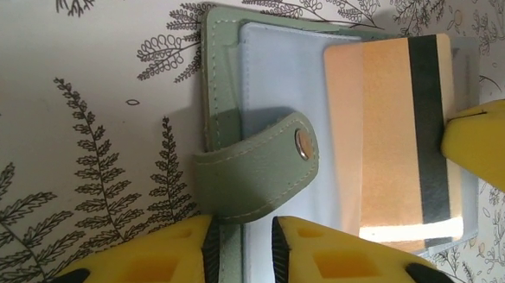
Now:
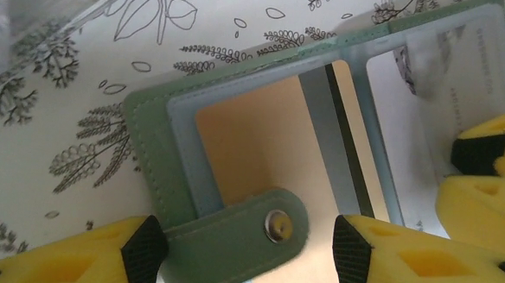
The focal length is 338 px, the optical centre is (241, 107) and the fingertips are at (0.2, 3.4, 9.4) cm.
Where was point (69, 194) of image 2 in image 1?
[151, 84]
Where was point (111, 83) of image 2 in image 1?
out of view
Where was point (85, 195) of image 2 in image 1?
[165, 88]
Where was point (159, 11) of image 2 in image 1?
out of view
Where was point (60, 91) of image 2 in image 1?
out of view
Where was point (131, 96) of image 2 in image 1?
[215, 9]
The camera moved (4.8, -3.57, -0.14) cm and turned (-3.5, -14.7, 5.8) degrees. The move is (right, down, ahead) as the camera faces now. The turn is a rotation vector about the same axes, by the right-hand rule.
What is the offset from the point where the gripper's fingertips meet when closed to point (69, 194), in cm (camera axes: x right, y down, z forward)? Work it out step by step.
Match in image 1: (151, 84)
Lens distortion: small
Without the rotation = (151, 84) rotated by (3.5, 14.7, -5.8) degrees = (237, 69)
Shift in x = 237 - 69 = 168 px
Pixels from centre = 237 - 241 = -4 px
Depth = (focal length · move right - pixels from centre · move ahead) / shift = (338 · 4.8 - (-4) · (-0.14)) / 168 = (1622.4 - 0.56) / 168 = 1621.84 / 168 = 9.7 cm
Right of the camera = (x - centre x) · depth / focal length = (69 - 241) · 9.7 / 338 = -4.9 cm
Down from the camera = (y - centre y) · depth / focal length = (194 - 107) · 9.7 / 338 = 2.5 cm
Offset = (right, down, depth) - fingertips = (-4.9, 2.5, 9.7) - (0.2, 3.4, 9.4) = (-5.1, -0.9, 0.3) cm
Would the fingertips close on that exact spot? no
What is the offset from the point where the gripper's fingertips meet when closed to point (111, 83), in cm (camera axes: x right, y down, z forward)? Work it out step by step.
Match in image 1: out of view, so can't triangulate
Depth by eye ≈ 9.8 cm
Right of the camera = (x - centre x) · depth / focal length = (111 - 241) · 9.8 / 338 = -3.8 cm
Down from the camera = (y - centre y) · depth / focal length = (83 - 107) · 9.8 / 338 = -0.7 cm
Offset = (right, down, depth) - fingertips = (-3.8, -0.7, 9.8) - (0.2, 3.4, 9.4) = (-4.0, -4.1, 0.4) cm
Would the fingertips close on that exact spot? no
